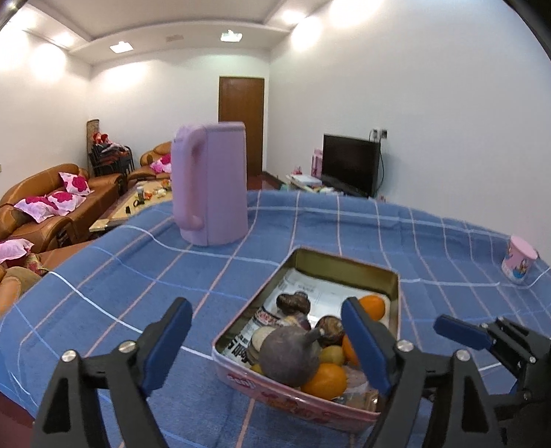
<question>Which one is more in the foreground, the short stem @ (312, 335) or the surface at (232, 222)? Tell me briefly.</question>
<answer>The short stem @ (312, 335), by the look of it.</answer>
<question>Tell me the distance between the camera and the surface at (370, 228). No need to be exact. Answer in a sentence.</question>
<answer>The surface at (370, 228) sits about 45 cm away.</answer>
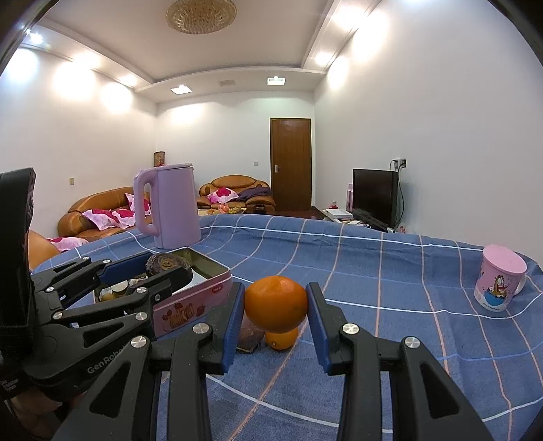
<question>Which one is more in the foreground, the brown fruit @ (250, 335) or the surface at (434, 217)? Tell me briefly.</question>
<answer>The brown fruit @ (250, 335), by the look of it.</answer>
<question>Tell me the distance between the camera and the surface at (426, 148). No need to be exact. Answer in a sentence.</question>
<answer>The surface at (426, 148) sits about 112 cm away.</answer>
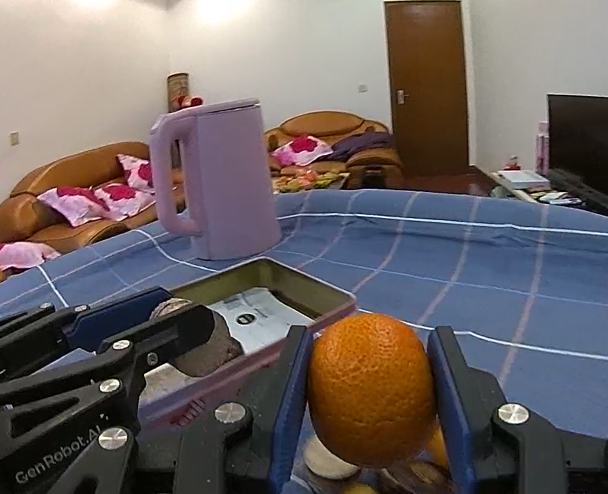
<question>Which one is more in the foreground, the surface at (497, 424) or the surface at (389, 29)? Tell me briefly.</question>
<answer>The surface at (497, 424), by the look of it.</answer>
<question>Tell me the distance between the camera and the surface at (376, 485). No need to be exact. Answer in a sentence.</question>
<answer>The surface at (376, 485) sits about 17 cm away.</answer>
